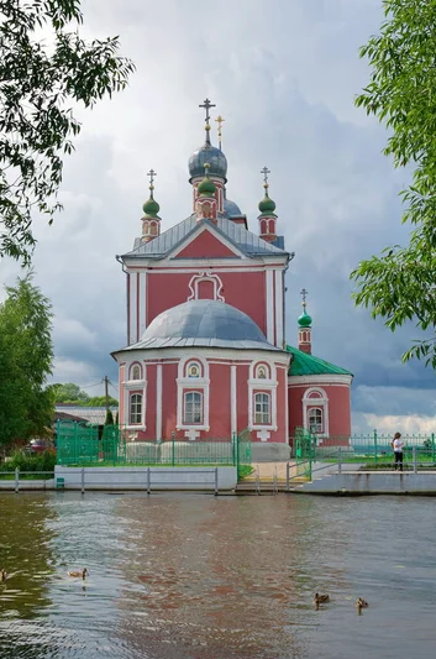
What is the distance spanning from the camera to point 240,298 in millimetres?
37844

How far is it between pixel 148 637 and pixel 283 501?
14.1 meters

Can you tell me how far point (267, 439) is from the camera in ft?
103

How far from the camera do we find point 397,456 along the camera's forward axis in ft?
82.0

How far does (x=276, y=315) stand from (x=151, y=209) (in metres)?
11.7

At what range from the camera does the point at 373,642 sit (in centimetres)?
609

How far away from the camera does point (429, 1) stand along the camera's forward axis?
9166 mm

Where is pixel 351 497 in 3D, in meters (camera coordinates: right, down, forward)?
(3.89, 4.89, 21.77)

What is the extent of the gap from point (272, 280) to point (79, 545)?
2724cm

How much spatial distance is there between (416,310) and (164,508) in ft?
35.4

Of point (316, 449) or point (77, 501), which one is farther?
point (316, 449)

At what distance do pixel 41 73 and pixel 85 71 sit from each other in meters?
0.50

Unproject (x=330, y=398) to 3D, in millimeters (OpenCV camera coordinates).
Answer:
(5784, 3559, 38472)

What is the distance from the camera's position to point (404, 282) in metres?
8.60

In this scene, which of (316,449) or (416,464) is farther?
(316,449)

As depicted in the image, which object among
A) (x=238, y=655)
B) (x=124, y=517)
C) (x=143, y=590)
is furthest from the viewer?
(x=124, y=517)

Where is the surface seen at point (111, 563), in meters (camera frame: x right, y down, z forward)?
(-1.42, 3.12, 10.00)

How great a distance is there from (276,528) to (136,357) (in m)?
18.2

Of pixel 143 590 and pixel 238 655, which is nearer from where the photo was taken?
pixel 238 655

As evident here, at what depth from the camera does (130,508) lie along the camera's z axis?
17825 mm

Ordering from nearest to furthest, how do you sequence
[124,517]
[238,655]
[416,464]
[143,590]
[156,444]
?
[238,655] → [143,590] → [124,517] → [416,464] → [156,444]

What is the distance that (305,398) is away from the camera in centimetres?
3860

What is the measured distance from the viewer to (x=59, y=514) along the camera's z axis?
54.3 feet
